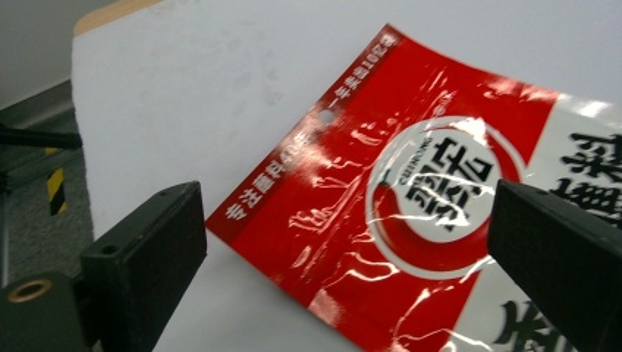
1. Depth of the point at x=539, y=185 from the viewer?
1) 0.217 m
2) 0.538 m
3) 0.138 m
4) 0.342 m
3) 0.138 m
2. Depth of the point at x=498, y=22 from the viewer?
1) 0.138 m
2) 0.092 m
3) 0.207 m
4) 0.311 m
3) 0.207 m
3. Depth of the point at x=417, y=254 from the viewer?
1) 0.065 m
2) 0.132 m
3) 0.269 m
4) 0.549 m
2) 0.132 m
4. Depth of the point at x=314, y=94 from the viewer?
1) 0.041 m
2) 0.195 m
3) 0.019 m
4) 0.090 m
2) 0.195 m
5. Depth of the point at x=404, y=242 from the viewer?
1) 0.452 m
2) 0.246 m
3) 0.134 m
3) 0.134 m
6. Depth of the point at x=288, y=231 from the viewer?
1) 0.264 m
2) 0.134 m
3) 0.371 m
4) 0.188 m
2) 0.134 m
